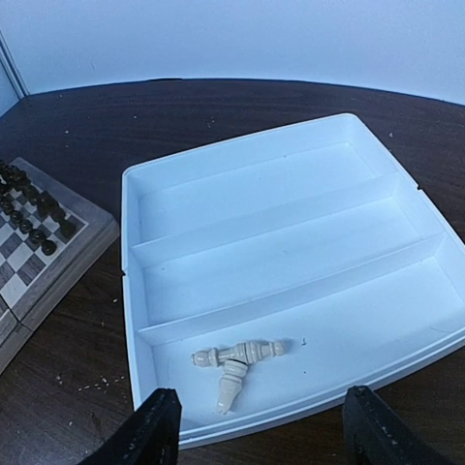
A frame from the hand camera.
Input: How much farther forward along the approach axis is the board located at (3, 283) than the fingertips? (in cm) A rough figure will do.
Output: Approximately 16 cm.
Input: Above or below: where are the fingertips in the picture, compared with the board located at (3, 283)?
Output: In the picture, the fingertips are below the board located at (3, 283).
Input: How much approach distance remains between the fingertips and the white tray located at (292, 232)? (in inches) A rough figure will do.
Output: About 8 in.
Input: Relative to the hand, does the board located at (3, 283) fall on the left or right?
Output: Should be left.
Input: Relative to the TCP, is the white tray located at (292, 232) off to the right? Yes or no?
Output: yes
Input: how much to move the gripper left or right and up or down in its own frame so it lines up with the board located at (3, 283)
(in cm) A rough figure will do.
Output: In the end effector's frame, pointing the fingers straight at the board located at (3, 283) calls for a shift of 27 cm left and 7 cm down.
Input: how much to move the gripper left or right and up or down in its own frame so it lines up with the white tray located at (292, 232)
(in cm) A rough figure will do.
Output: Move the gripper 3 cm right and 4 cm down.
